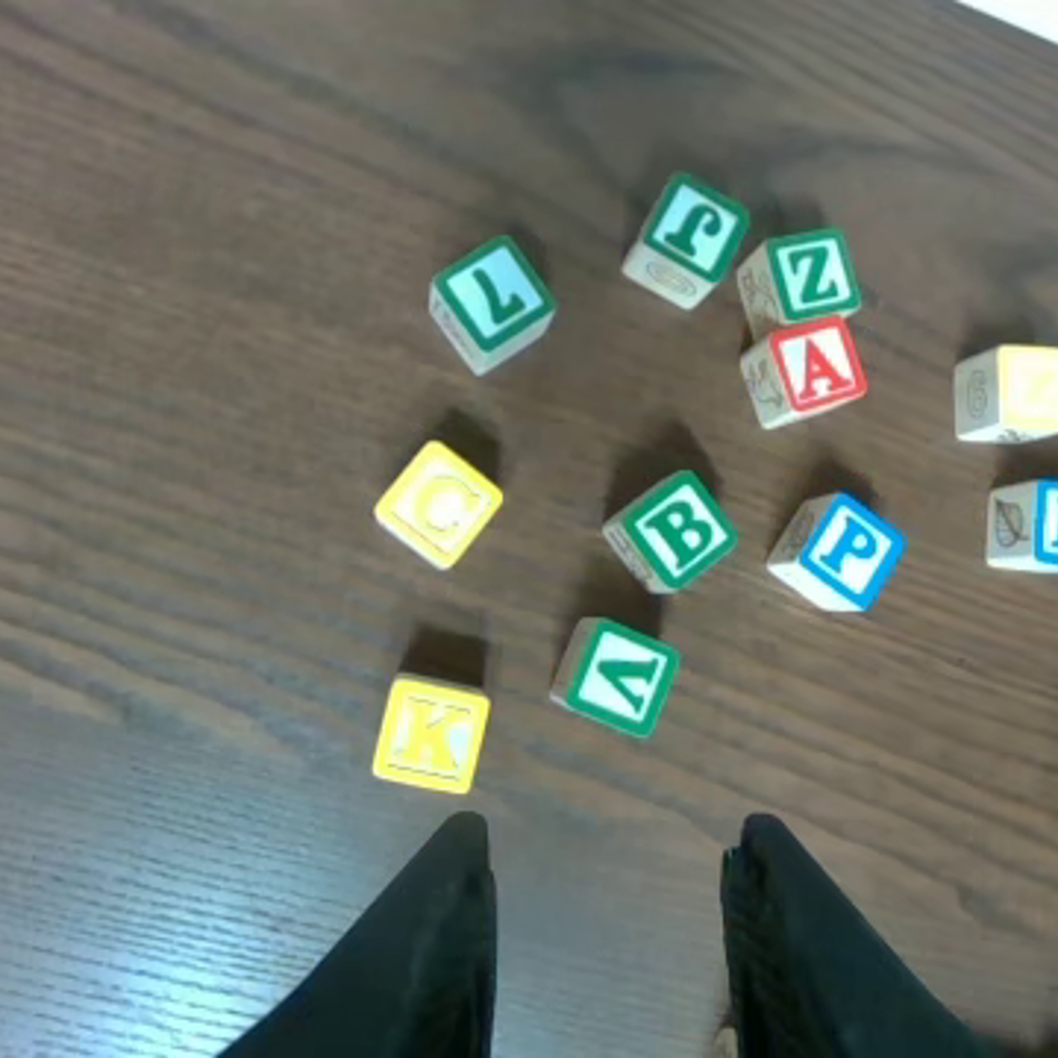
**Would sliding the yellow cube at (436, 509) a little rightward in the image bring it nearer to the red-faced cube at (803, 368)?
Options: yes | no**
yes

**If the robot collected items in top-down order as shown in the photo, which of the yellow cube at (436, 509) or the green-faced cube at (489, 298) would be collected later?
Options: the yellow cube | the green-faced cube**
the yellow cube

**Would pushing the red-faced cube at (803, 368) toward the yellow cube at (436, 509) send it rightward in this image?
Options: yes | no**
no

